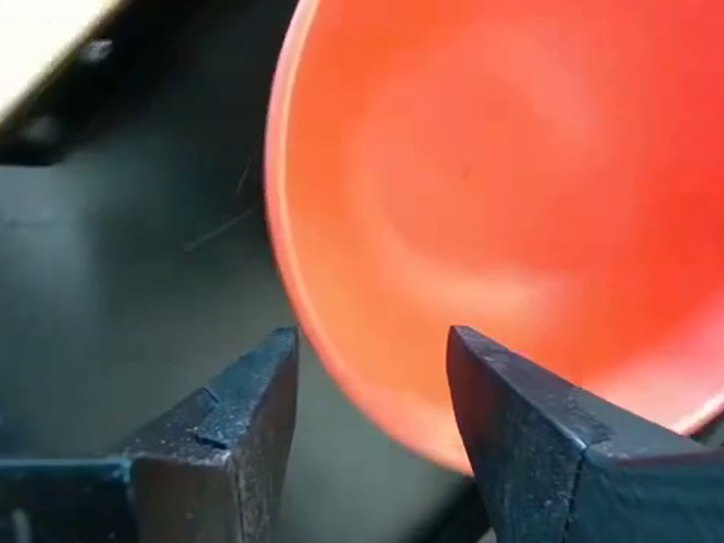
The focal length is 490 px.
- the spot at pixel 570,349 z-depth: 6 inches.
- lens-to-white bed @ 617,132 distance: Not in this picture.
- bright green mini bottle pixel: Bright green mini bottle not found.
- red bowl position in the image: 567,196
